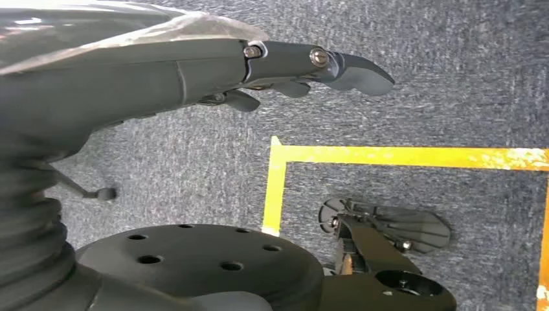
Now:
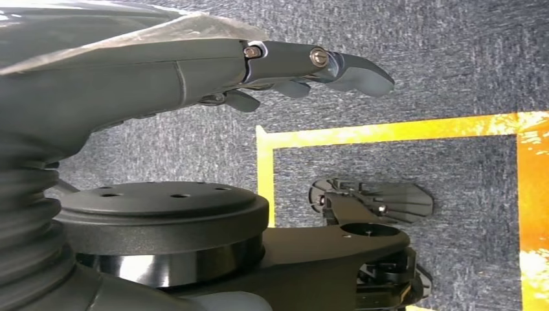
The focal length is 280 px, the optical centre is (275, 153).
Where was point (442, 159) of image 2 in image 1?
[465, 189]
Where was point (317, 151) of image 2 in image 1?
[333, 169]
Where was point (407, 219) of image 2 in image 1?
[420, 249]
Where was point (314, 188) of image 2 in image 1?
[325, 206]
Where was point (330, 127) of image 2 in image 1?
[350, 145]
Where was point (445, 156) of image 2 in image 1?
[468, 187]
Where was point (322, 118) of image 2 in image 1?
[342, 135]
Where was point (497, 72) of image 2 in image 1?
[536, 104]
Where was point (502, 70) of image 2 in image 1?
[542, 103]
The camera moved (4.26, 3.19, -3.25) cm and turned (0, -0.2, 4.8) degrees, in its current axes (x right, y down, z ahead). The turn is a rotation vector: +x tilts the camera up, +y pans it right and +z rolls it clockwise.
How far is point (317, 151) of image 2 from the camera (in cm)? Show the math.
In image 1: (333, 169)
Lens distortion: small
Corrected for the turn = (333, 169) rotated by (0, 0.2, -4.8) degrees = (335, 164)
Parallax in x = 335 - 317 = 18 px
Pixels from centre = 335 - 275 = 60 px
Depth = (focal length · move right - pixels from centre · move ahead) / parallax = (280 · 4.26 - 60 · (-3.25)) / 18 = (1192.8 - (-195)) / 18 = 1387.8 / 18 = 77.1 cm
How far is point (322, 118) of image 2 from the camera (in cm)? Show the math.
In image 1: (342, 135)
Lens distortion: small
Corrected for the turn = (342, 135) rotated by (0, 0.2, -4.8) degrees = (341, 129)
Parallax in x = 341 - 322 = 19 px
Pixels from centre = 341 - 275 = 66 px
Depth = (focal length · move right - pixels from centre · move ahead) / parallax = (280 · 4.26 - 66 · (-3.25)) / 19 = (1192.8 - (-214.5)) / 19 = 1407.3 / 19 = 74.1 cm
